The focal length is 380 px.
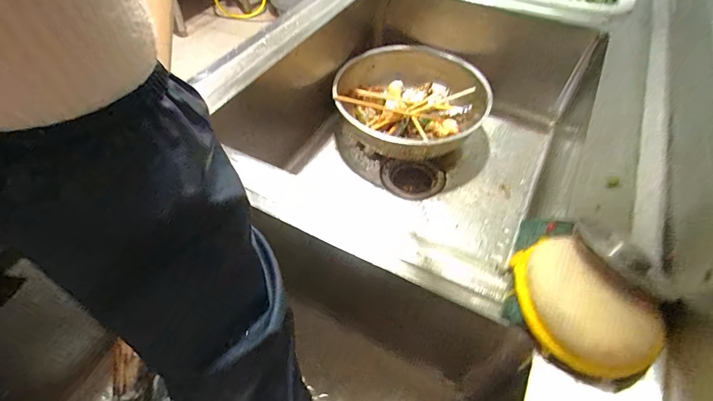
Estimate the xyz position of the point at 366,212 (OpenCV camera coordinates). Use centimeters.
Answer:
(1.7, 2.1, 66.0)

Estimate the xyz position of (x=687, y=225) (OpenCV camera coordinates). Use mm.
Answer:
(292, 22, 332)

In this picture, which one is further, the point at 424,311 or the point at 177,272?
the point at 424,311

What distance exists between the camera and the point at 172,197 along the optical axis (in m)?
0.182

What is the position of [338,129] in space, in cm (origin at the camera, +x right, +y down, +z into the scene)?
(-3.2, -13.1, 69.2)

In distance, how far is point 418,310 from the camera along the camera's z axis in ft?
1.242

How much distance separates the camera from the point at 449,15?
2.665 feet

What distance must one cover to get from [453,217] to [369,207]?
14.5 centimetres

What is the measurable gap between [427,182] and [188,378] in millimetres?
517

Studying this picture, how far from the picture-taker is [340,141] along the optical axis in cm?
68.4

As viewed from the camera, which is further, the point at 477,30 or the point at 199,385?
the point at 477,30

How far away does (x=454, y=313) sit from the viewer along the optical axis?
36.5 cm

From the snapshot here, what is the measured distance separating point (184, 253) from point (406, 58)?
0.640m

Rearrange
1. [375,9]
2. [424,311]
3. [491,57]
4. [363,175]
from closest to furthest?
[424,311], [363,175], [375,9], [491,57]

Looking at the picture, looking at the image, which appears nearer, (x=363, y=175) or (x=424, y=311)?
(x=424, y=311)

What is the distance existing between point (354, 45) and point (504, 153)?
0.368 metres

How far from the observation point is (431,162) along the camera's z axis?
0.644 meters

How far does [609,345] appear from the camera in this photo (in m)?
0.251

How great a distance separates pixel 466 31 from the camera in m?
0.803

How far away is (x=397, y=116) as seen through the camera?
0.678 m

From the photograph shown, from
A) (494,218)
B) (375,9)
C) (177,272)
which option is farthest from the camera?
(375,9)

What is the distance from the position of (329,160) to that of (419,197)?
17.9 centimetres

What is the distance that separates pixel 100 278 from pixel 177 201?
7.0 cm
